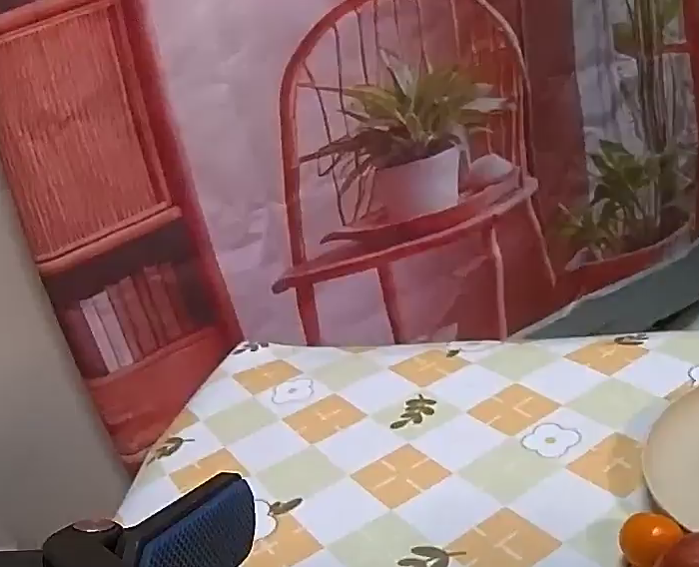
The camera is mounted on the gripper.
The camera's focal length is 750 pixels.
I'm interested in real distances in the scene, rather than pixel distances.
line length pixel (487, 260) to pixel (502, 255):
2.9 cm
foreground pick, pixel (564, 488) vs pixel (502, 255):
pixel (564, 488)
depth reading for pixel (439, 408):
60.7 cm
camera range gap pixel (482, 61) over pixel (606, 474):
56.8 cm
sensor-to-pixel (446, 112) distance:
104.8 cm
distance between pixel (564, 488) and pixel (439, 408):
14.7 cm
real distance pixel (606, 474) to pixel (446, 112):
68.0 cm
pixel (487, 260) distance from lens:
115.9 cm
